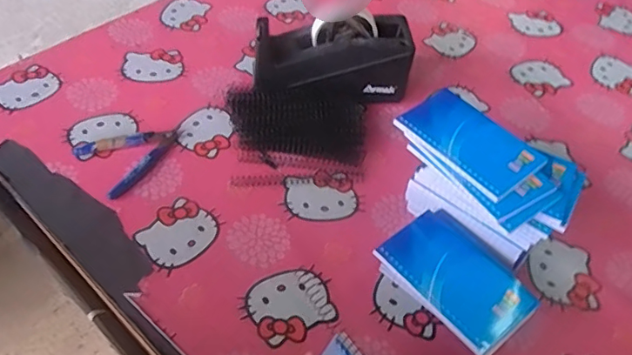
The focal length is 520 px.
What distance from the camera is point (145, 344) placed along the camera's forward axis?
0.485 metres

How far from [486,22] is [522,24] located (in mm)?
61

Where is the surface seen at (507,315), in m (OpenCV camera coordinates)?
(0.171, 0.124, 0.468)

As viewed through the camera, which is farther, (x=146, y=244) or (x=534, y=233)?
(x=146, y=244)

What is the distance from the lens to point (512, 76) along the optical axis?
0.774m

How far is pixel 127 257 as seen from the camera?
531 mm

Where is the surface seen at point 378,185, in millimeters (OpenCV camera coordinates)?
(73, 10, 616)

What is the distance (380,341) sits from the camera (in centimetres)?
49.5

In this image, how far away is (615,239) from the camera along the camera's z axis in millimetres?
595

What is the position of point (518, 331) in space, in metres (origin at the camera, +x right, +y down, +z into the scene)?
(0.198, 0.151, 0.511)

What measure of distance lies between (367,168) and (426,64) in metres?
0.236

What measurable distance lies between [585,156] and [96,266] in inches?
23.75

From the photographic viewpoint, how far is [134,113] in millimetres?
667

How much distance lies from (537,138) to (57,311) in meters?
1.307

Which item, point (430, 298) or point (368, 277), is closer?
point (430, 298)

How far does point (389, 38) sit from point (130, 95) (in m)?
0.348

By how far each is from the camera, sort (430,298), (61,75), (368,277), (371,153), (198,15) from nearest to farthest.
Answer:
(430,298), (368,277), (371,153), (61,75), (198,15)

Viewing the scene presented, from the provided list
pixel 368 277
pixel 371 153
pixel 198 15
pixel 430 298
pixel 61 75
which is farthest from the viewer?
pixel 198 15

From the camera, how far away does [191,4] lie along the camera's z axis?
832mm

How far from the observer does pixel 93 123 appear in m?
0.651

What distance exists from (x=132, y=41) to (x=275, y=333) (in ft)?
1.615

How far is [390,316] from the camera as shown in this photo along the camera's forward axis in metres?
0.513

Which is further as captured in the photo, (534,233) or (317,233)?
(317,233)
